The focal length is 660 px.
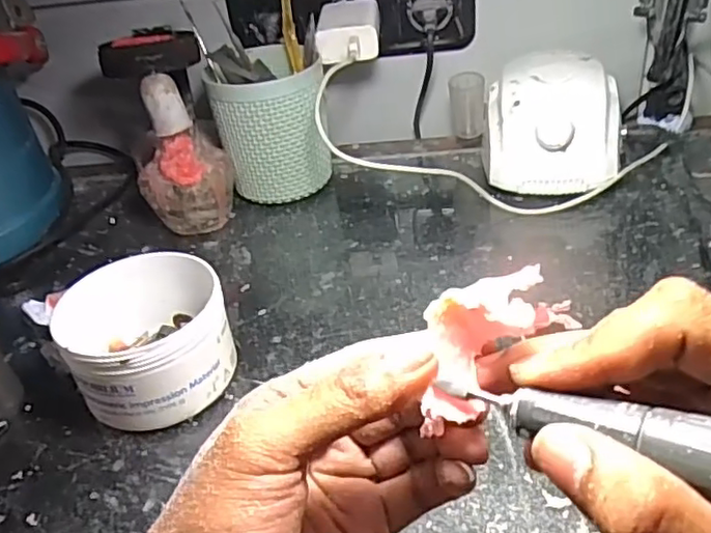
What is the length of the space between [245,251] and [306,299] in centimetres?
8.5

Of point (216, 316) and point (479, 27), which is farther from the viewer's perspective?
point (479, 27)

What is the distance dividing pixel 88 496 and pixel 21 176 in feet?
0.969

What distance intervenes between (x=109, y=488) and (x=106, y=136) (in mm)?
416

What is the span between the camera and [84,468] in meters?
0.350

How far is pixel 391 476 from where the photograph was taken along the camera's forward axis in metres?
0.248

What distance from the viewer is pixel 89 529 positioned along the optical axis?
1.053 feet

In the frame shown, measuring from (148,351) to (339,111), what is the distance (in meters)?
0.360

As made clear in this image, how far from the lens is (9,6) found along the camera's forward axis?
53.5 centimetres

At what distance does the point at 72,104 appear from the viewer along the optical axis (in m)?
0.646

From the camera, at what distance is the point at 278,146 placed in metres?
0.525

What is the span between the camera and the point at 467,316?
0.213 m

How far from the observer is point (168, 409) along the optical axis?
35.7 cm

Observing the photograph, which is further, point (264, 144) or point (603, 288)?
point (264, 144)

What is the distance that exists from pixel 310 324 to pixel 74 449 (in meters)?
0.156

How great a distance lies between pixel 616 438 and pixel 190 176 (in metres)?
0.394

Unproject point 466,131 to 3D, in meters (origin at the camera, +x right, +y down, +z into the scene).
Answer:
(0.099, -0.120, 0.582)

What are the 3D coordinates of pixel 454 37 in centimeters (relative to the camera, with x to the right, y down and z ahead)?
(9.0, -20.7, 59.6)

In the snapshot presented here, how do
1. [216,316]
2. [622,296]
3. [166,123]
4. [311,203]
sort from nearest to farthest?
[216,316], [622,296], [166,123], [311,203]

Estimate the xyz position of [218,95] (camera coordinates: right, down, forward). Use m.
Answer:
(-0.105, -0.131, 0.505)

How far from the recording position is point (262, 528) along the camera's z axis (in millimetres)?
196

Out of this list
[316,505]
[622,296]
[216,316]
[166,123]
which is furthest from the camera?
[166,123]

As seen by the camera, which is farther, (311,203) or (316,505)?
(311,203)
